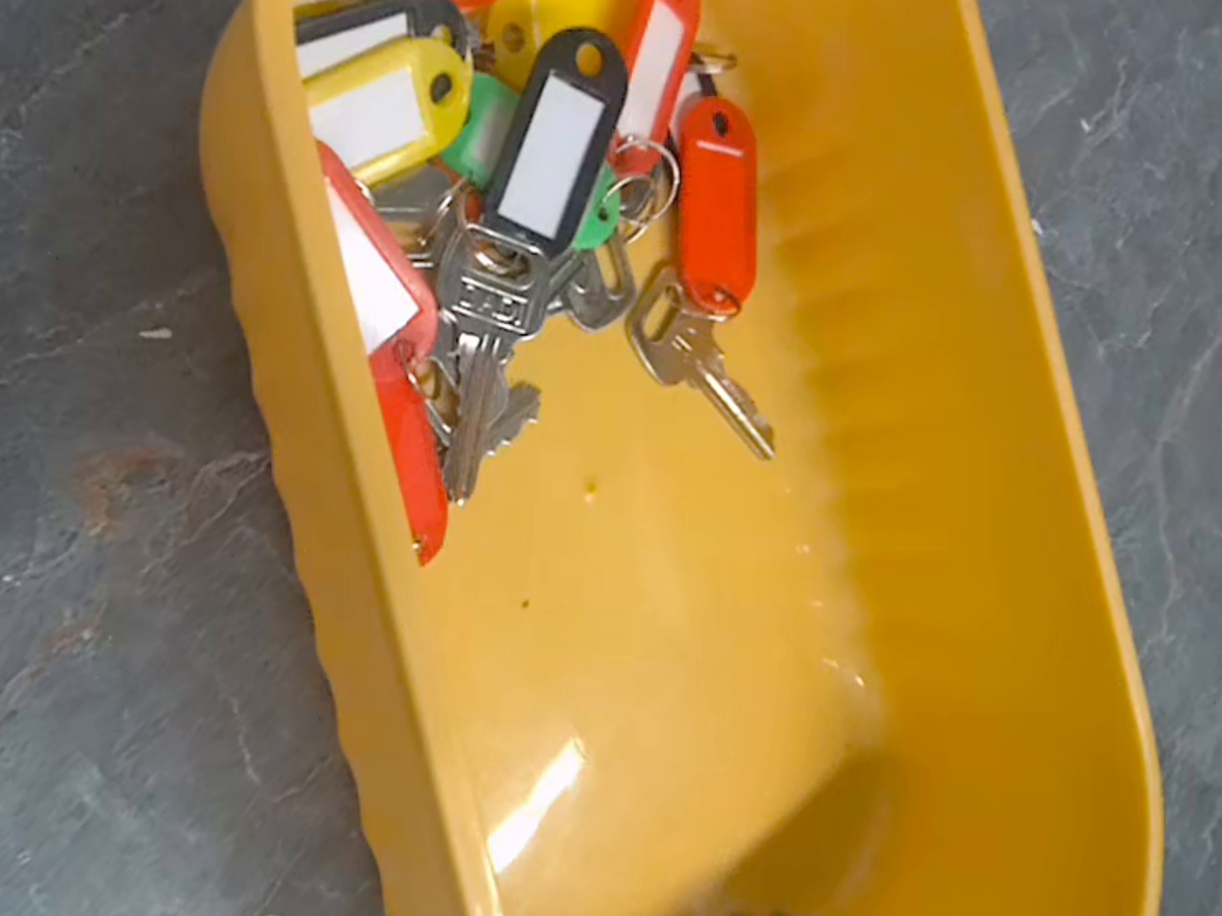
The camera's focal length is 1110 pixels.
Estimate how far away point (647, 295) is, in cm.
25.7
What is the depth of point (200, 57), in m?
0.21
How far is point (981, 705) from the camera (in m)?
0.26
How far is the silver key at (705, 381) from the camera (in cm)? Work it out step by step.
Actual size ≈ 4.9 cm
Edges: (641, 291), (759, 457)
Apparent size = sqrt((759 - 641)^2 + (457 - 291)^2) = 204 px
Depth = focal length * actual size / apparent size = 1110 * 4.9 / 204 = 26.7 cm
